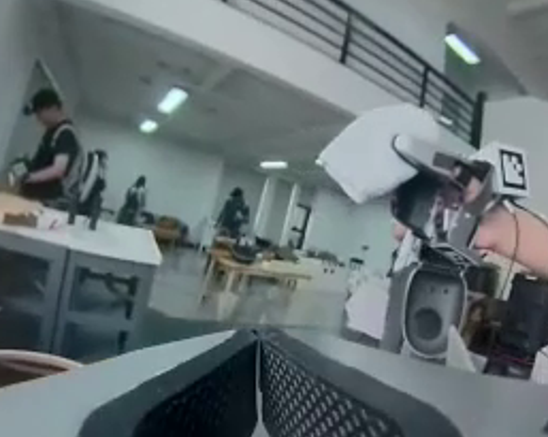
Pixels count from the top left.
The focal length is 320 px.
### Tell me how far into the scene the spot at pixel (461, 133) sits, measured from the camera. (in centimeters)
410.0

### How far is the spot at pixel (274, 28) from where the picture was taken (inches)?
113.0

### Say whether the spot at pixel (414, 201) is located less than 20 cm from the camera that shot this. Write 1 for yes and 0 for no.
0

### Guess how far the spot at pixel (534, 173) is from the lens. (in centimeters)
327.1

